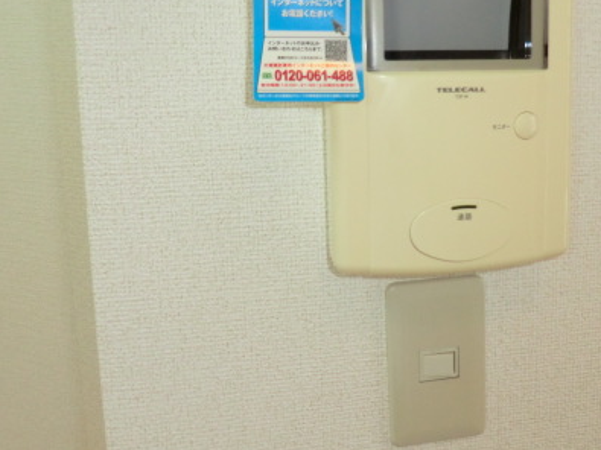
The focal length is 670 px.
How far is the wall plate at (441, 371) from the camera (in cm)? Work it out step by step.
Endpoints: (434, 279), (438, 442)
Physical span ≈ 11.6 cm
Span in pixels = √((438 − 434)² + (442 − 279)²) = 163 px
Depth = focal length × physical span ÷ span in pixels = 670 × 11.6 ÷ 163 = 47.7 cm
